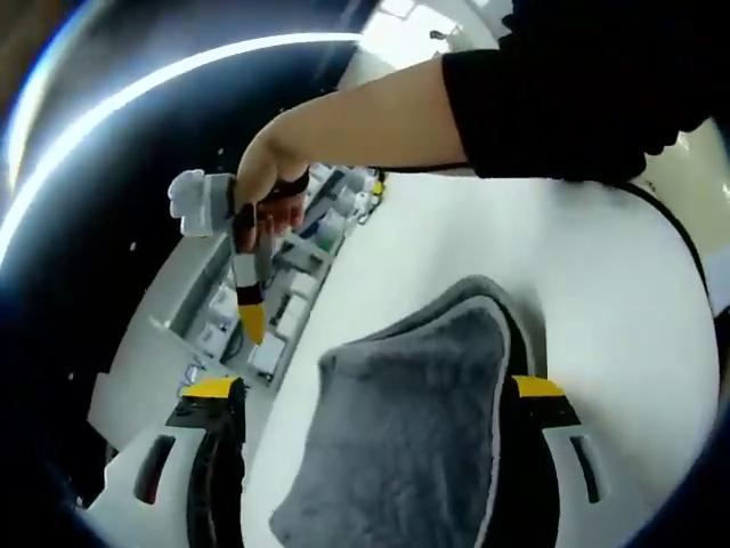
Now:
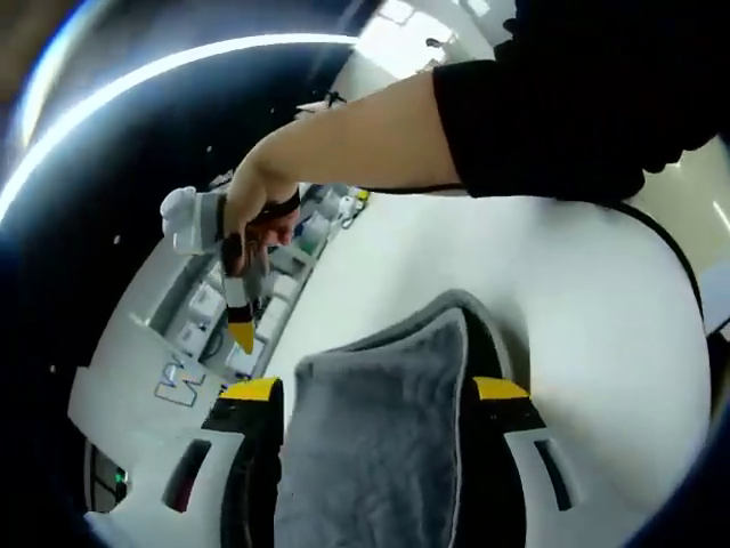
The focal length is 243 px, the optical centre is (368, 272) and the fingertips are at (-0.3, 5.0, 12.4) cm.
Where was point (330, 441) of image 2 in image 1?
[355, 430]
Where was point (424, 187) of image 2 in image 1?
[431, 166]
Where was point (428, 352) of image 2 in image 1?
[448, 338]
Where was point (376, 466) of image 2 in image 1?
[402, 450]
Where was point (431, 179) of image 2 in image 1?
[438, 159]
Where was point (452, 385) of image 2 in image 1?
[478, 372]
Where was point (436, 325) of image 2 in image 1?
[456, 312]
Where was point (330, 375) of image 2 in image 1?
[352, 365]
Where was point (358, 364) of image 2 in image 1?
[379, 353]
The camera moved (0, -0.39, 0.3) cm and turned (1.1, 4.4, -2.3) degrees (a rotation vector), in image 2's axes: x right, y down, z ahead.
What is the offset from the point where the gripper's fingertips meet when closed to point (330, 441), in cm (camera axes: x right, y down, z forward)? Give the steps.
Same point in image 1: (355, 430)
Lens distortion: too large to triangulate
Depth by eye ~ 20.4 cm
Right of the camera ~ -4.0 cm
Down from the camera ~ 17.4 cm
From the fingertips = (right, down, depth) - fingertips = (-4.0, 17.4, 20.4) - (-0.3, 5.0, 12.4) = (-3.7, 12.4, 8.0) cm
Between the fingers? no
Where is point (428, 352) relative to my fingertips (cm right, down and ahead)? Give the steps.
Same point in image 1: (448, 338)
Lens distortion: small
Corrected for the turn = (448, 338) rotated by (-1.1, -4.4, 2.3) degrees = (425, 344)
Shift in y = 344 - 352 = -8 px, too small to triangulate
Depth by eye ~ 15.9 cm
Right of the camera ~ 4.1 cm
Down from the camera ~ 5.6 cm
From the fingertips = (right, down, depth) - fingertips = (4.1, 5.6, 15.9) - (-0.3, 5.0, 12.4) = (4.4, 0.6, 3.5) cm
Between the fingers? no
